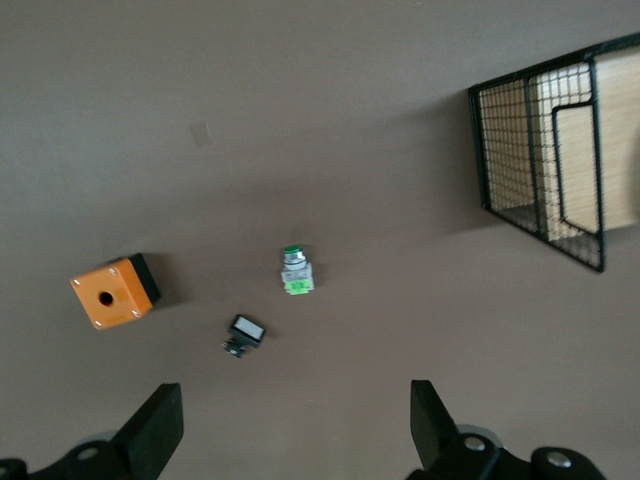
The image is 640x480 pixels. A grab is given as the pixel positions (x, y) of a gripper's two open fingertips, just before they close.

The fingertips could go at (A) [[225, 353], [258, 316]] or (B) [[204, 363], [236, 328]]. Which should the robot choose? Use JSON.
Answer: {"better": "A", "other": "finger_hits_object"}

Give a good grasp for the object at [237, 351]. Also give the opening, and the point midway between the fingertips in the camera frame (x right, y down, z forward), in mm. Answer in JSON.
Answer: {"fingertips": [[219, 343], [269, 328]], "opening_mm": 83, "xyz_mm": [-119, 139, 586]}

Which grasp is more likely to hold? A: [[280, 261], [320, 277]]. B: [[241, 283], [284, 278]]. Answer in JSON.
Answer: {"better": "A", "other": "finger_hits_object"}

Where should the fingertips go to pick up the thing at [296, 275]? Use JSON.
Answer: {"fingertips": [[277, 270], [318, 264]]}

